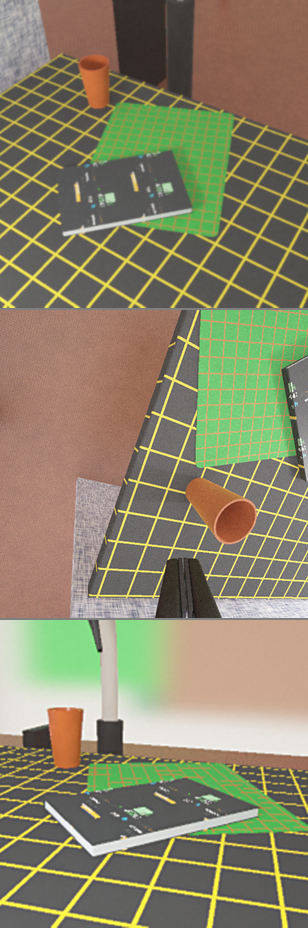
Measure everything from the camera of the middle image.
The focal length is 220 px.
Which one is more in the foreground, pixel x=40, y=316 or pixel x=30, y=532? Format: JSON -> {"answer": "pixel x=40, y=316"}
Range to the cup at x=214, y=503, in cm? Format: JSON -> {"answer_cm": 29.5}
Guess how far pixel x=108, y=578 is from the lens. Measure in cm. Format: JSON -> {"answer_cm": 38.6}
